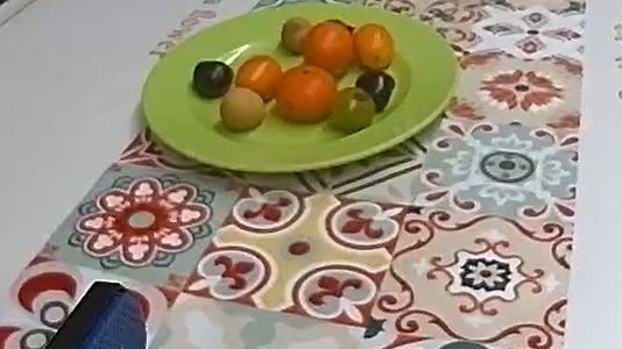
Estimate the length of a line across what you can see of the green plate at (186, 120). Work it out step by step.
Physical size ≈ 21.7 cm
Opposite edges: (141, 103), (456, 72)
Apparent size = √((456 − 141)² + (103 − 72)²) = 317 px
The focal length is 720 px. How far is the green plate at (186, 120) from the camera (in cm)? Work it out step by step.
Depth = focal length × physical size / apparent size = 720 × 21.7 / 317 = 49.3 cm
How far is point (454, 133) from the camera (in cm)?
46.4
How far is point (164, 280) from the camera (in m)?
0.355
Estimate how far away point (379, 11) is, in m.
0.575
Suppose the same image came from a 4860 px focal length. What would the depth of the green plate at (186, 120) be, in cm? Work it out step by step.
Depth = focal length × physical size / apparent size = 4860 × 21.7 / 317 = 332.7 cm
